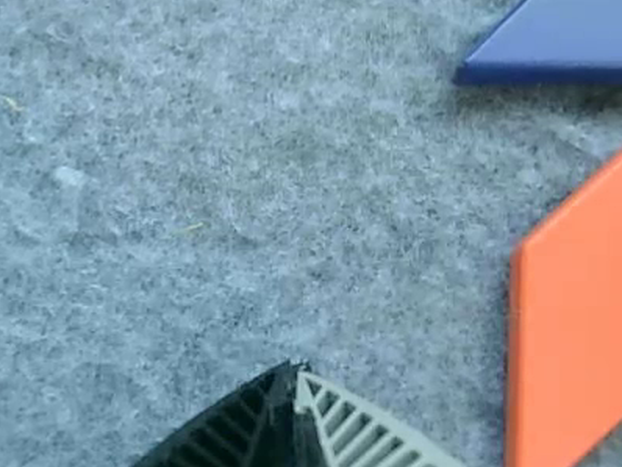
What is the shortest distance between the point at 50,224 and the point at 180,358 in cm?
3.6

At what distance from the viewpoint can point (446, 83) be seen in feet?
0.46

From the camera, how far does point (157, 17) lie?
14.4cm

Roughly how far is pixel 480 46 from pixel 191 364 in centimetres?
8.0

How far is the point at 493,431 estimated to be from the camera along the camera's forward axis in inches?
5.13

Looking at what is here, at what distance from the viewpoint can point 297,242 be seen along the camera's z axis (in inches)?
5.39

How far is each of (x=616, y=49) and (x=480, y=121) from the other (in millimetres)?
27

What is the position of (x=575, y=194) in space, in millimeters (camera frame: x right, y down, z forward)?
(49, -7, 130)

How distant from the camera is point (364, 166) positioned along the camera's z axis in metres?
0.14

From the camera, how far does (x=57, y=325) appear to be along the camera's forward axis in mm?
135

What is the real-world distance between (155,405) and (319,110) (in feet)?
0.21

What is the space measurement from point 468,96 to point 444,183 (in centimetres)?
1.8

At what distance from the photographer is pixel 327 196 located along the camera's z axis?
0.14 metres

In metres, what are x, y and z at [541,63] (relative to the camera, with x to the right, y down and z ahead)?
(0.043, -0.031, 0.132)

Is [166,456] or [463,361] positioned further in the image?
[463,361]

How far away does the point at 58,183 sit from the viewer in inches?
5.50

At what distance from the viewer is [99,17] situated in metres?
0.14

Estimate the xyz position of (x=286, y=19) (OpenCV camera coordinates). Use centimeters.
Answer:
(-0.5, -4.2, 14.4)

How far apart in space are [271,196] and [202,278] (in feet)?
0.07

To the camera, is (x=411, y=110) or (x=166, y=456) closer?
(x=166, y=456)
